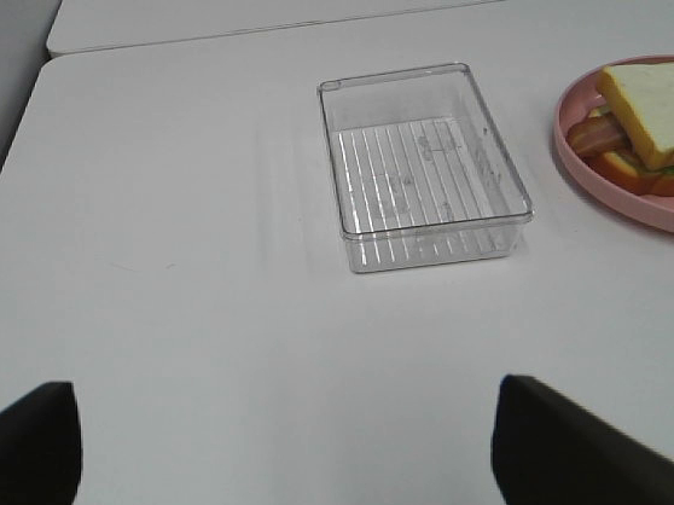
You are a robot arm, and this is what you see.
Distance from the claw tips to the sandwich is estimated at 44.9 centimetres.
